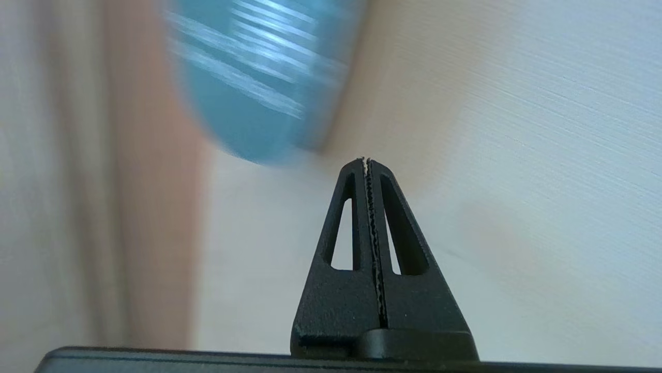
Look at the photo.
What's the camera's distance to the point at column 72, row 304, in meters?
0.578
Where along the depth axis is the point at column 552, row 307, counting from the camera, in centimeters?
12.9
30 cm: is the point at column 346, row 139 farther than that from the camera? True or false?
false
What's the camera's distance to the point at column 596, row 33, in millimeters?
96
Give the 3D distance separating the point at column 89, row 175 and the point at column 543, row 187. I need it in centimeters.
61.4
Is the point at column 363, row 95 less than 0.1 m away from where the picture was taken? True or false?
false
